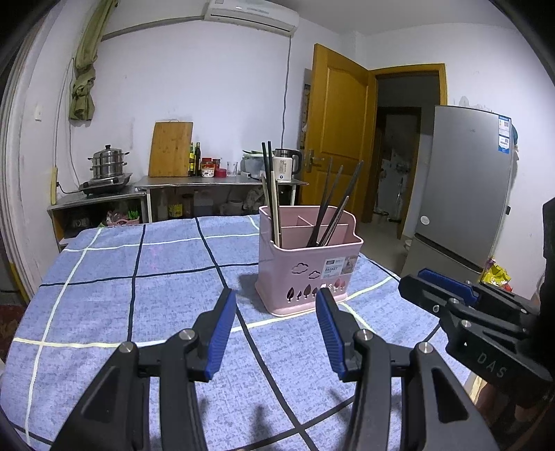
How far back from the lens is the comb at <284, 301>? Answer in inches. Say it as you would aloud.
Comb not visible

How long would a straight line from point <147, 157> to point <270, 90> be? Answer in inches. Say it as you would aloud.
Forty inches

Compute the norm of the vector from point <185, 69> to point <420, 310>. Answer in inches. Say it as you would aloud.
Seventy inches

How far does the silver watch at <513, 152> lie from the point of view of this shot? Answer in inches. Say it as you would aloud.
Not in view

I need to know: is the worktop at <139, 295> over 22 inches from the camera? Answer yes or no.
No

